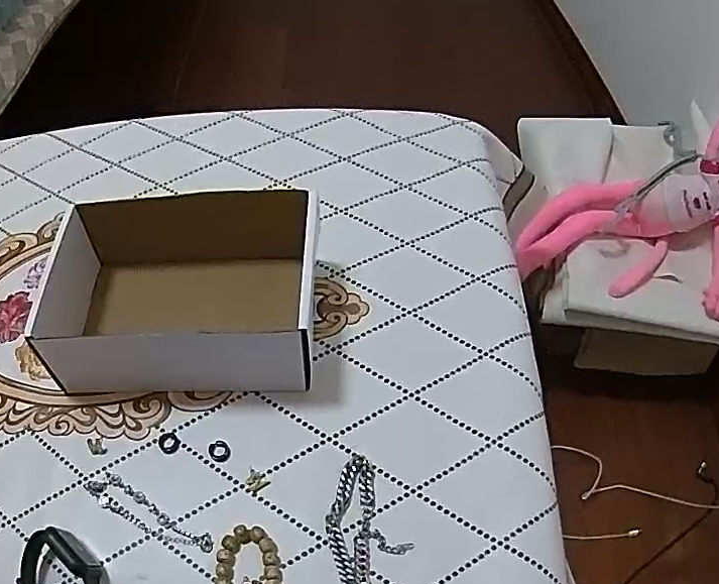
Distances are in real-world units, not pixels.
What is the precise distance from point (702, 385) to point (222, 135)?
0.84 meters

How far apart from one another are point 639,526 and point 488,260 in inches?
21.70

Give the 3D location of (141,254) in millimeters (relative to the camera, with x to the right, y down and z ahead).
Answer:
(-168, -34, 466)

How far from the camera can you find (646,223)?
2.828 ft

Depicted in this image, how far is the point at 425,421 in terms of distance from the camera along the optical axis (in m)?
0.40

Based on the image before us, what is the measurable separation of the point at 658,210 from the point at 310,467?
2.310ft

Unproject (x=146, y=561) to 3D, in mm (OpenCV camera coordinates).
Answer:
(-131, 157, 334)

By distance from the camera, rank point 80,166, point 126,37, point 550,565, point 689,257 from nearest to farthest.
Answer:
point 550,565 → point 80,166 → point 689,257 → point 126,37

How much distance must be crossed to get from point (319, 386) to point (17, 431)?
0.715 feet

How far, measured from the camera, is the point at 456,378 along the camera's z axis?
1.371 ft

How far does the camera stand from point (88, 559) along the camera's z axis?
32.3 centimetres

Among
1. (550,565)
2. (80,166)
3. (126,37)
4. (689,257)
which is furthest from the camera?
(126,37)

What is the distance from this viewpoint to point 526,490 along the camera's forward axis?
0.37 m

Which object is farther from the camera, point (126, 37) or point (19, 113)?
point (126, 37)

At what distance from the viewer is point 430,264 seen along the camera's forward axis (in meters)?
0.48

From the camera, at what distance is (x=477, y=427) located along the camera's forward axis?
0.40m

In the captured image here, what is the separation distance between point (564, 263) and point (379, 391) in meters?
0.50

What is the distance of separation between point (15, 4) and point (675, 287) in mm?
1023

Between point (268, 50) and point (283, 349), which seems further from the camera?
point (268, 50)

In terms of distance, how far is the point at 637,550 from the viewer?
2.498 ft

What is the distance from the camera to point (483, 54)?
1538 millimetres

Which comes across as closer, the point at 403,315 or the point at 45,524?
the point at 45,524

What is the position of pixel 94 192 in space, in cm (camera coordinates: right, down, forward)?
(-23.8, -10.0, 52.9)
